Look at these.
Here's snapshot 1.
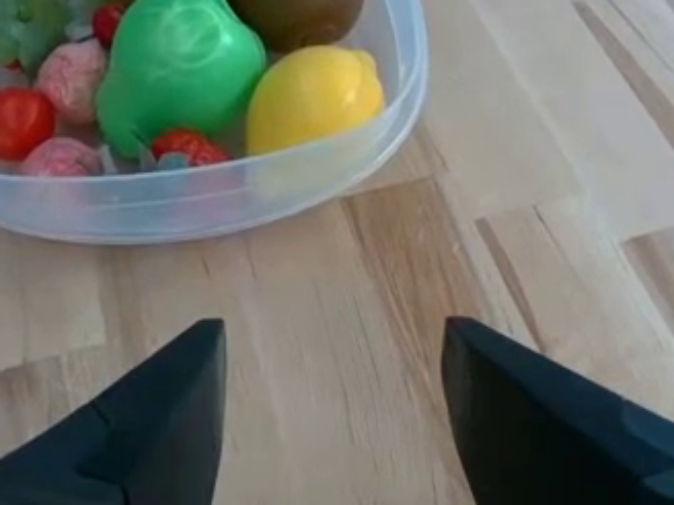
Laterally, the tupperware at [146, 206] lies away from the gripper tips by 5.1 centimetres to the left.
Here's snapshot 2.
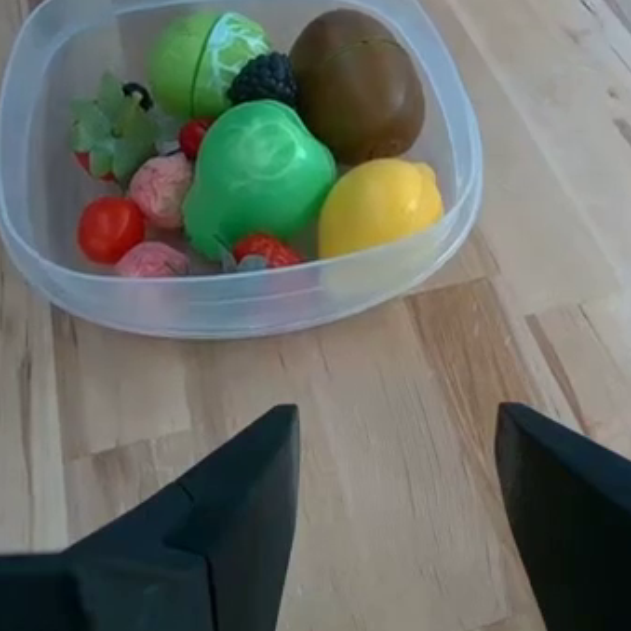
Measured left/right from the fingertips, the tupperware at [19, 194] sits 12.6 centimetres to the left.
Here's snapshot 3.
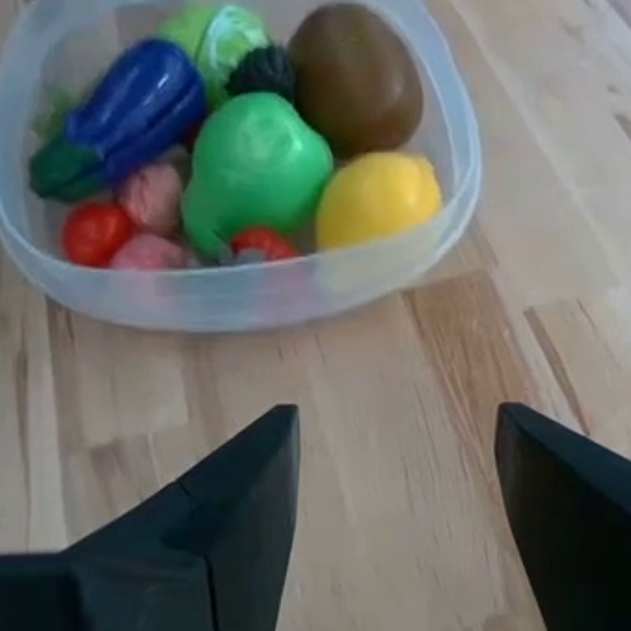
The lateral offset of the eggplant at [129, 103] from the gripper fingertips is 8.6 centimetres to the left.
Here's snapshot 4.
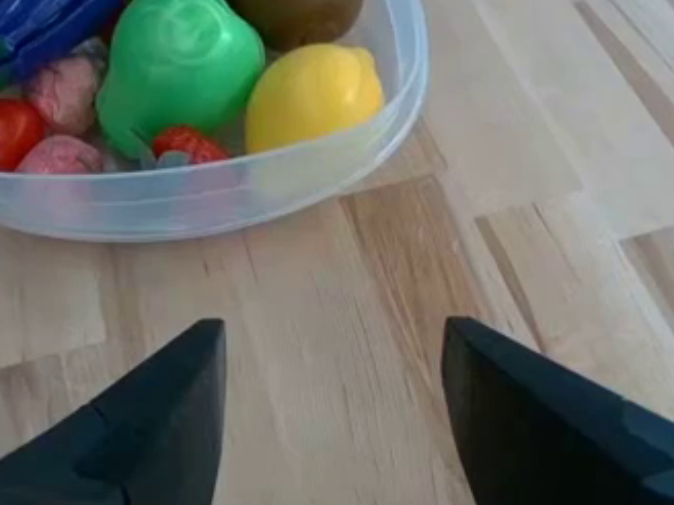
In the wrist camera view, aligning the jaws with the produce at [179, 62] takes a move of 4.2 centimetres to the left and 3.3 centimetres up.
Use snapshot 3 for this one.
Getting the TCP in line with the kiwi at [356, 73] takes 0.8 centimetres to the left and 6.5 centimetres up.
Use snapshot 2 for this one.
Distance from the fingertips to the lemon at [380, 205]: 11.4 centimetres.
